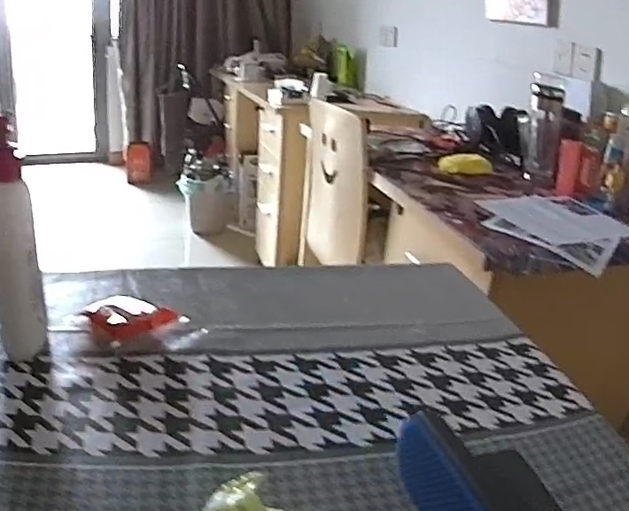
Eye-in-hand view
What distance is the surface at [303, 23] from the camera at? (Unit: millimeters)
It's roughly 3333 mm from the lens.
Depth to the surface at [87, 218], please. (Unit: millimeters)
Roughly 2708 mm from the viewpoint.
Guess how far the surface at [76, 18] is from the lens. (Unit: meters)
It's about 3.308 m away.
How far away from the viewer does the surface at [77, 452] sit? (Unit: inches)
Estimated at 12.3 in.
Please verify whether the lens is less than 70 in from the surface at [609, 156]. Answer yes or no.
yes
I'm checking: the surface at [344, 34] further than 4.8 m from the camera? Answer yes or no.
no
